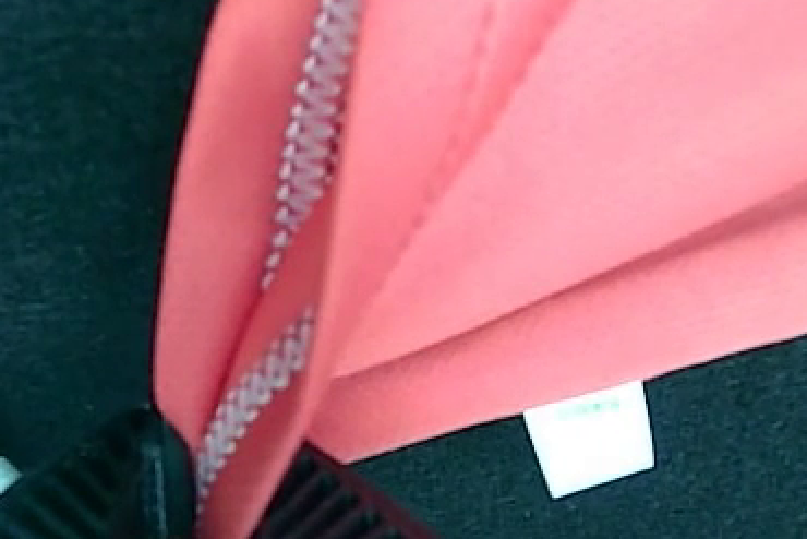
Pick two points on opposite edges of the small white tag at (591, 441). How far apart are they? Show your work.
True size ~ 2.1 cm
Endpoints: (538, 455), (648, 426)
Size in the image = sqrt((648 - 538)**2 + (455 - 426)**2) = 114 px
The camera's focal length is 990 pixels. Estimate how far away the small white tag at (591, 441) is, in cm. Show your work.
Depth = focal length * true size / size in the image = 990 * 2.1 / 114 = 18.2 cm
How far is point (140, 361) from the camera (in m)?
0.157
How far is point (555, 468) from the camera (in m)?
0.189
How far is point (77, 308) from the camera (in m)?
0.149
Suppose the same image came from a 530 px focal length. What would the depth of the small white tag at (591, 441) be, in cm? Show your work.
Depth = focal length * true size / size in the image = 530 * 2.1 / 114 = 9.8 cm
